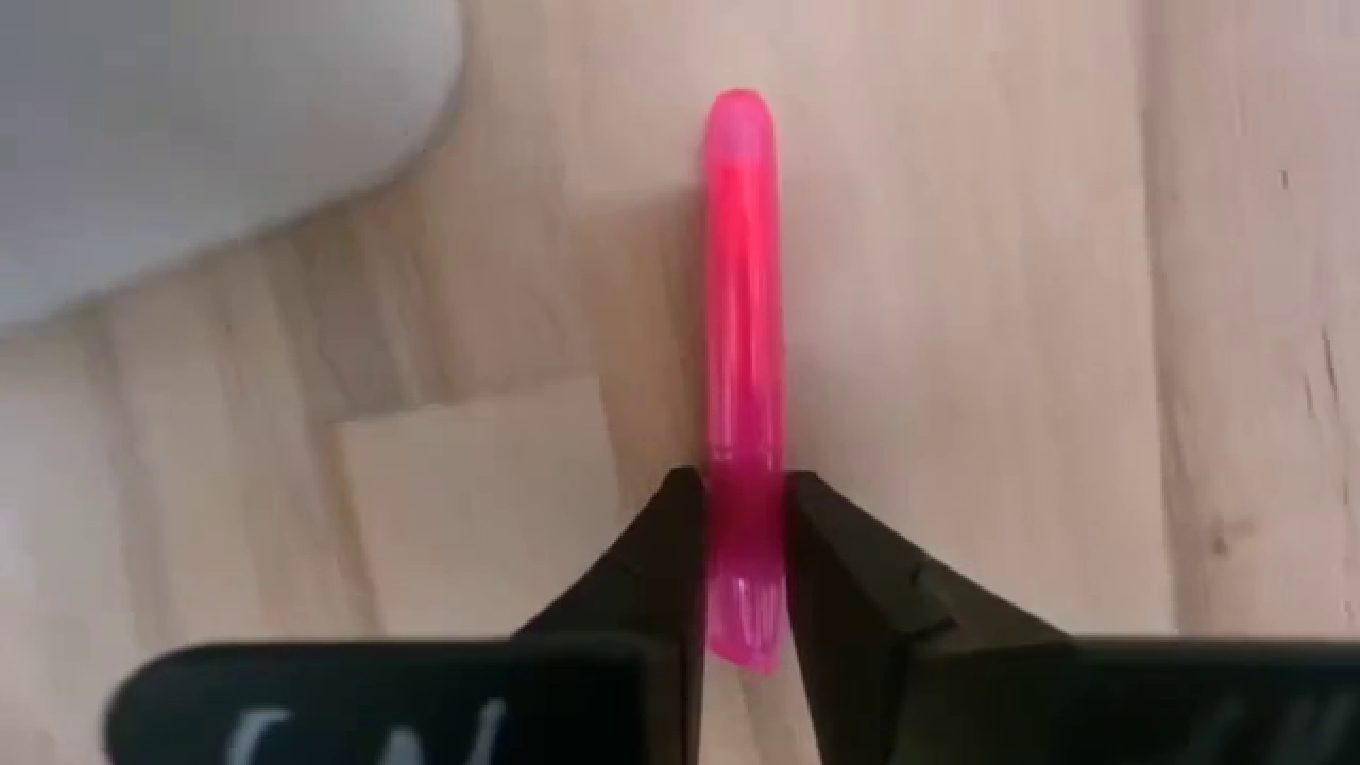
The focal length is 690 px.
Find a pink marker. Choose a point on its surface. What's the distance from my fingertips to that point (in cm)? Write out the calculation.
Where the fingertips would meet: pixel (749, 509), depth ≈ 11.0 cm
Pink marker: pixel (744, 311), depth ≈ 9.9 cm
Forward = object depth − fingertip depth = 9.9 − 11.0 = -1.1 cm
Right of the fingertips ≈ -0.2 cm
Down from the fingertips ≈ -3.0 cm
Distance = √(forward² + right² + down²) = √((-1.1)² + (-0.2)² + (-3.0)²) = 3.2 cm
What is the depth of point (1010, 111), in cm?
10.4
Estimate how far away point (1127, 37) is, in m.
0.104
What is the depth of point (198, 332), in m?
0.100
